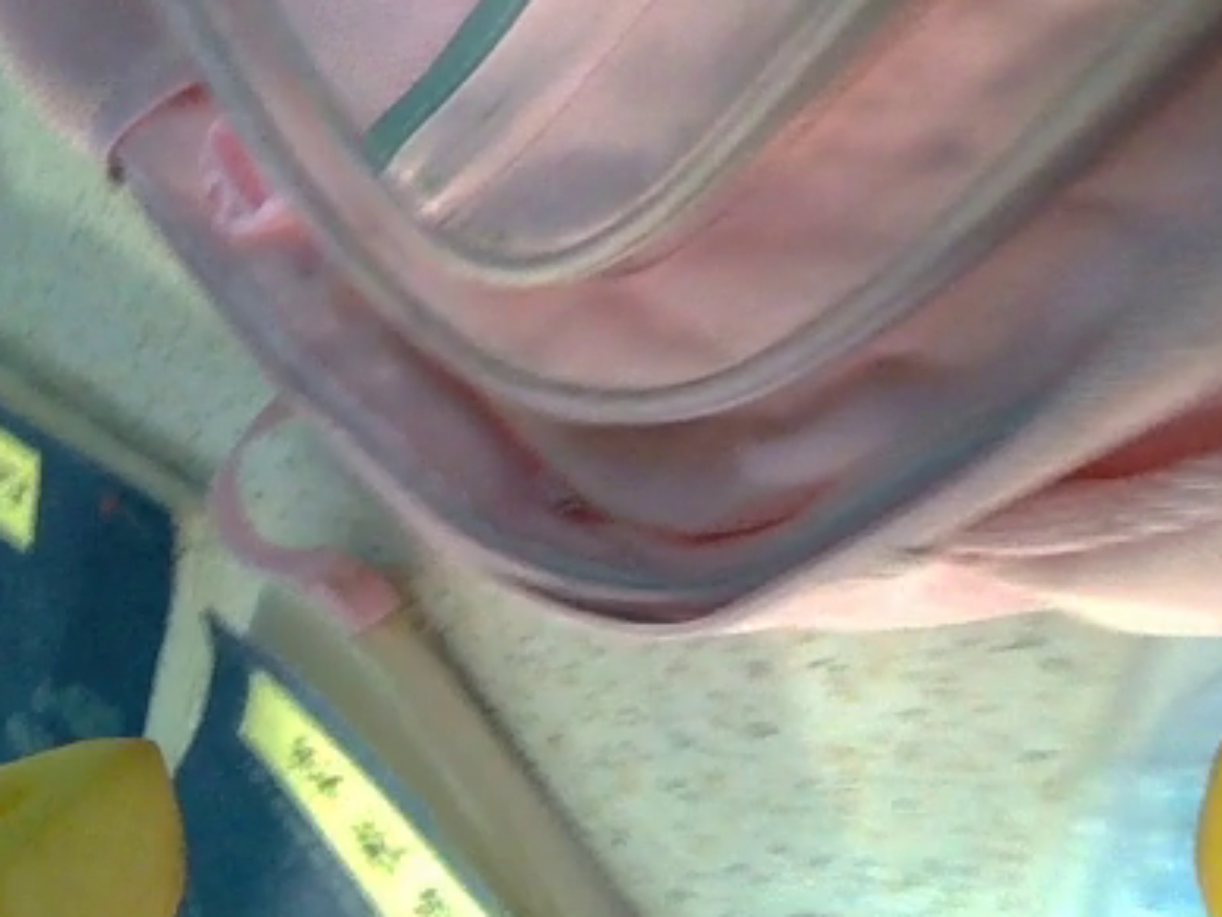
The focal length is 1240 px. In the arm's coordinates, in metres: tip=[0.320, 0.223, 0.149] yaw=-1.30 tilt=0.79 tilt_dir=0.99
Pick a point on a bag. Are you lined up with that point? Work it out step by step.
Bag: at (842, 99)
Spot straight below the gripper: (1139, 619)
Gap right in the picture: about -0.026 m
Gap up in the picture: about 0.081 m
Picture right, in the arm's axes = (cos(yaw), sin(yaw)) = (cos(-1.30), sin(-1.30)) = (0.267, -0.964)
Picture up, in the arm's axes = (-sin(yaw), cos(yaw)) = (0.964, 0.267)
Move = gap right * picture right + gap up * picture up = -0.026 * (0.267, -0.964) + 0.081 * (0.964, 0.267) = (0.071, 0.047) m
New position = tip + move = (0.320, 0.223) + (0.071, 0.047) = (0.391, 0.270) m
Length of the move = sqrt(0.071^2 + 0.047^2) = 0.085 m
Lined up (within 0.02 m)? 0.085 >= 0.02, so no
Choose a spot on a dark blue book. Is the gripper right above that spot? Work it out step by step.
Dark blue book: at (11, 530)
Spot straight below the gripper: (1139, 619)
Gap right in the picture: about -0.336 m
Gap up in the picture: about 0.010 m
Picture right, in the arm's axes = (cos(yaw), sin(yaw)) = (cos(-1.30), sin(-1.30)) = (0.267, -0.964)
Picture up, in the arm's axes = (-sin(yaw), cos(yaw)) = (0.964, 0.267)
Move = gap right * picture right + gap up * picture up = -0.336 * (0.267, -0.964) + 0.010 * (0.964, 0.267) = (-0.080, 0.327) m
New position = tip + move = (0.320, 0.223) + (-0.080, 0.327) = (0.240, 0.550) m
Length of the move = sqrt((-0.080)^2 + 0.327^2) = 0.337 m
Lined up (within 0.02 m)? 0.337 >= 0.02, so no
